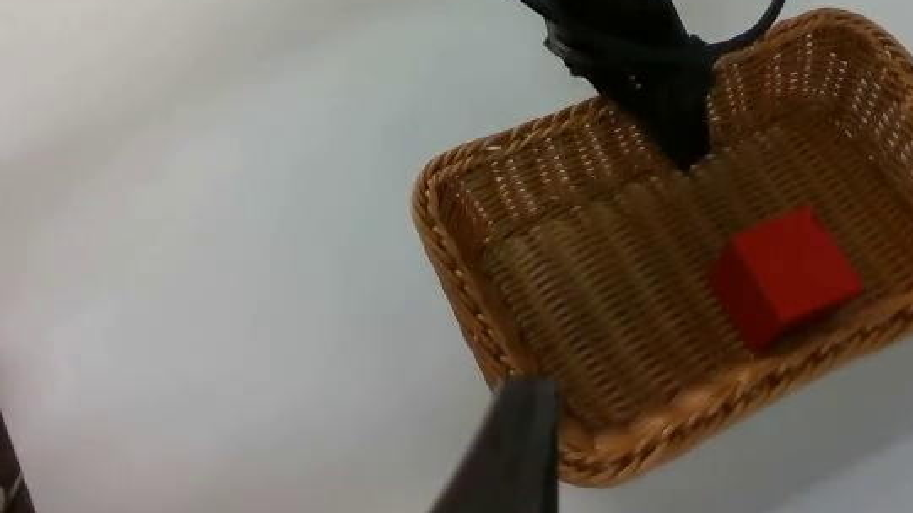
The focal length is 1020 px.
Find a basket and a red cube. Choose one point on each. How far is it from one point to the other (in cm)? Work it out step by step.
Basket: at (608, 449), depth ≈ 47.1 cm
Red cube: at (782, 275), depth ≈ 50.4 cm
Difference in the image plane ≈ 11.6 cm
Depth difference = 50.4 - 47.1 = 3.3 cm
Total distance = √(difference in the image plane² + depth difference²) = √(11.6² + 3.3²) = 12.1 cm
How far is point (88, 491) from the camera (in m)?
0.507
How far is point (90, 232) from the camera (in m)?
0.591
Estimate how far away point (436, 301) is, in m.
0.568
